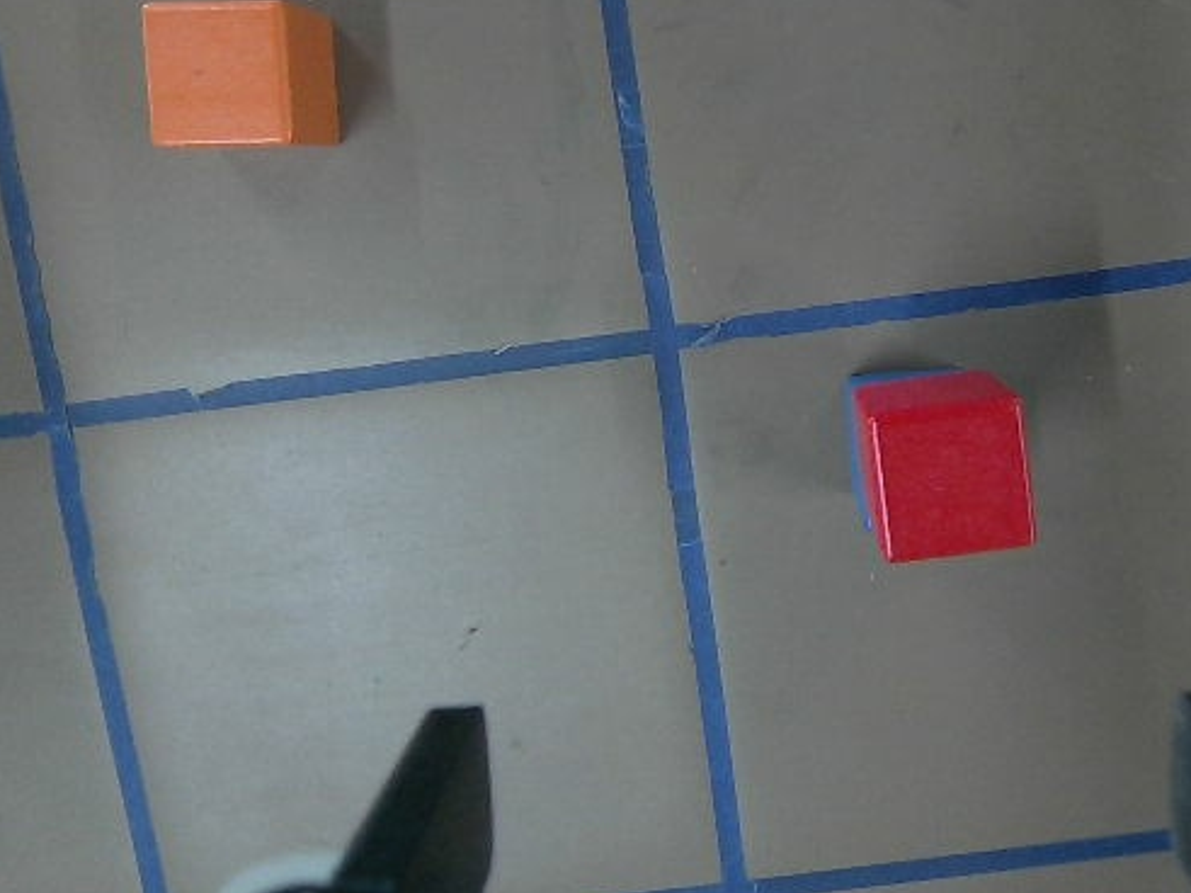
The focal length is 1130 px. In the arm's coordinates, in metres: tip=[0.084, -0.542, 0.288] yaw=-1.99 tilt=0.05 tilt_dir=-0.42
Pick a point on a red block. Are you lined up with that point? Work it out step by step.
Red block: at (942, 476)
Spot straight below the gripper: (772, 417)
Error right in the image: about 0.052 m
Error up in the image: about -0.006 m
Image right, in the arm's axes = (cos(yaw), sin(yaw)) = (cos(-1.99), sin(-1.99)) = (-0.407, -0.913)
Image up, in the arm's axes = (-sin(yaw), cos(yaw)) = (0.913, -0.407)
Move = error right * image right + error up * image up = 0.052 * (-0.407, -0.913) + (-0.006) * (0.913, -0.407) = (-0.027, -0.045) m
Goal = tip + move = (0.084, -0.542) + (-0.027, -0.045) = (0.057, -0.587) m
Distance to move = sqrt((-0.027)^2 + (-0.045)^2) = 0.052 m
Lined up (within 0.02 m)? 0.052 >= 0.02, so no
